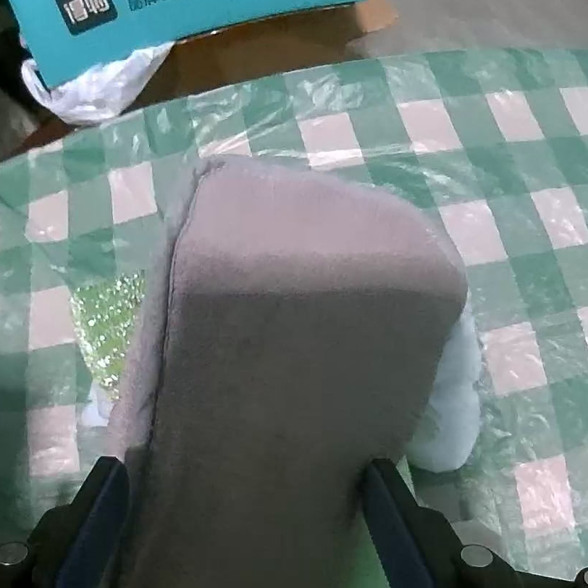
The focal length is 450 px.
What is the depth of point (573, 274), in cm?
18.6
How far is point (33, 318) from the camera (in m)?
0.235
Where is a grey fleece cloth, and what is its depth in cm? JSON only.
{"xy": [301, 306], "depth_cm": 12.7}
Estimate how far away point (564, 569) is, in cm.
14.8
